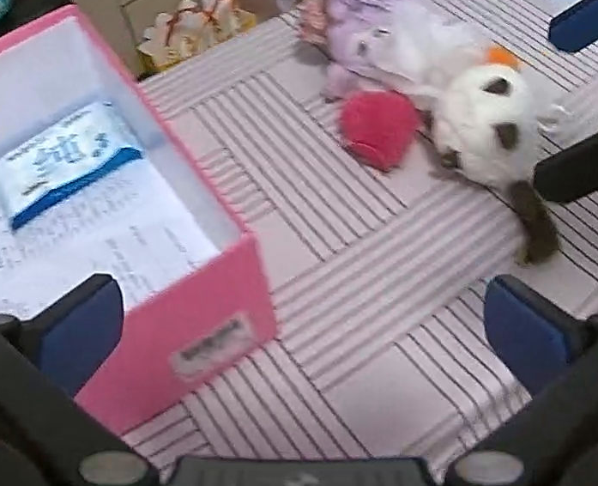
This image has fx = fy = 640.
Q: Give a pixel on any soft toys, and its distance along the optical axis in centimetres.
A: column 428, row 85, 45 cm
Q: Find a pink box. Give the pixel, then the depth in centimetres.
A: column 222, row 334, 36 cm
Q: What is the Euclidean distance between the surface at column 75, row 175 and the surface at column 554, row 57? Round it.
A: ~42 cm.
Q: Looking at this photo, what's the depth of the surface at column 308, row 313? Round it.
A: ~41 cm.
